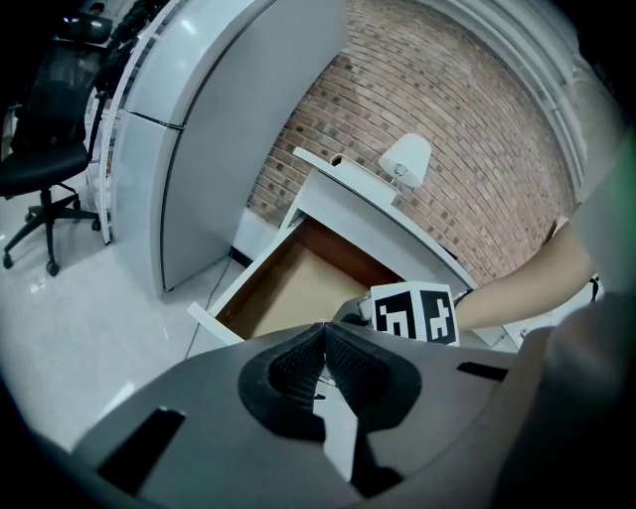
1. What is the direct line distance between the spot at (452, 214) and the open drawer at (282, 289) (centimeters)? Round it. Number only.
98
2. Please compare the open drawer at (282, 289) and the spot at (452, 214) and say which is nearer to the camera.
open drawer at (282, 289)
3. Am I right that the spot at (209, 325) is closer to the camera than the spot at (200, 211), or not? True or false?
True
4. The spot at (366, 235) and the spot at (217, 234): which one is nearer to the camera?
spot at (366, 235)
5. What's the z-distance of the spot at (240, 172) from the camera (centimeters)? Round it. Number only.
59
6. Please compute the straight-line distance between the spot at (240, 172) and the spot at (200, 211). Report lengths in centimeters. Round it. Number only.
25
